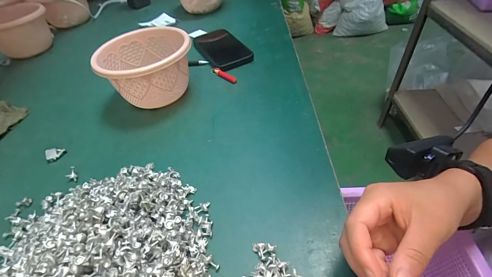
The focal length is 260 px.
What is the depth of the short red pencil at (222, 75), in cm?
48.2
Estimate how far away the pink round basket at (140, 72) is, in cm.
43.5
